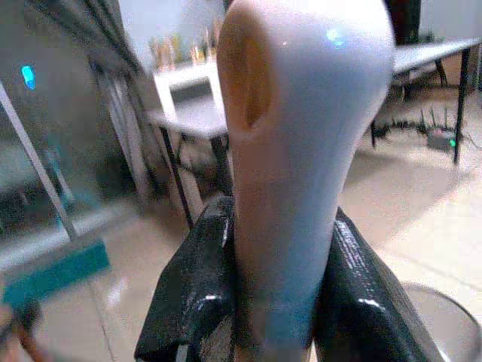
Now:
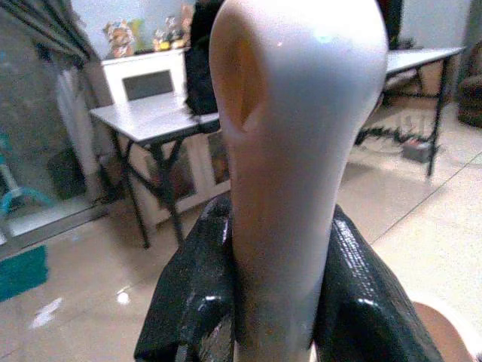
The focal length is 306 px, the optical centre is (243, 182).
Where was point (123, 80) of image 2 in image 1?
[170, 88]
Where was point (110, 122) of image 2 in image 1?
[169, 124]
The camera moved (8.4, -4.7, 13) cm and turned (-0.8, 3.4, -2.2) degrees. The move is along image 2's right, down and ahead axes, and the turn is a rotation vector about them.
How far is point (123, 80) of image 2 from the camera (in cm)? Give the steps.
In image 1: (170, 88)
Lens distortion: small
With the camera's turn undone = (170, 88) rotated by (0.8, -3.4, 2.2) degrees = (154, 79)
Disparity in x = 154 - 123 = 31 px
Pixels from centre = 154 - 243 = -89 px
Depth = (focal length * move right - pixels from centre * move ahead) / disparity = (306 * 8.4 - (-89) * 13) / 31 = (2570.4 - (-1157)) / 31 = 3727.4 / 31 = 120.2 cm
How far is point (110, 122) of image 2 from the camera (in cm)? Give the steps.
In image 1: (169, 124)
Lens distortion: small
With the camera's turn undone = (169, 124) rotated by (0.8, -3.4, 2.2) degrees = (152, 115)
Disparity in x = 152 - 110 = 42 px
Pixels from centre = 152 - 243 = -91 px
Depth = (focal length * move right - pixels from centre * move ahead) / disparity = (306 * 8.4 - (-91) * 13) / 42 = (2570.4 - (-1183)) / 42 = 3753.4 / 42 = 89.4 cm
